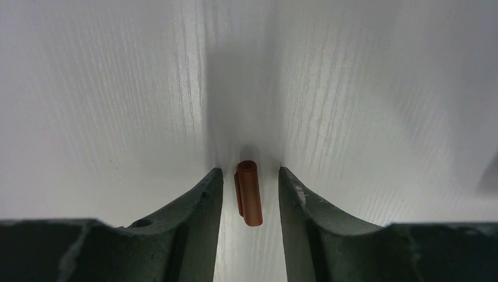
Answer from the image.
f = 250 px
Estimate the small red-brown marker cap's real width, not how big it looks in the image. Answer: 14 millimetres
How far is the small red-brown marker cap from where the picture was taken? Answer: 141 millimetres
